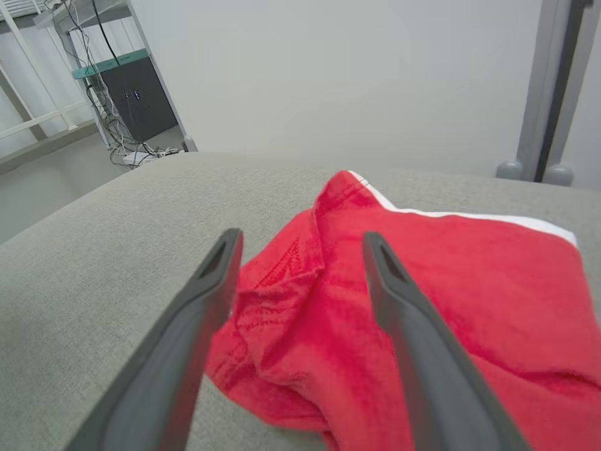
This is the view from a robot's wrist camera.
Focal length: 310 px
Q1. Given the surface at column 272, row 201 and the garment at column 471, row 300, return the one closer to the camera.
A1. The garment at column 471, row 300 is the nearer one.

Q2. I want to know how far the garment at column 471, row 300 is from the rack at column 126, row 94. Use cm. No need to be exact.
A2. Close to 199 cm.

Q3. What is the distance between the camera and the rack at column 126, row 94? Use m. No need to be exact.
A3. It's about 1.66 m away.

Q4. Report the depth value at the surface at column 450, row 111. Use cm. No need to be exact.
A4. Approximately 53 cm.

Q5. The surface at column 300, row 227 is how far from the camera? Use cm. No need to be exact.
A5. About 18 cm.

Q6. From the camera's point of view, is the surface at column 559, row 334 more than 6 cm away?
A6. yes

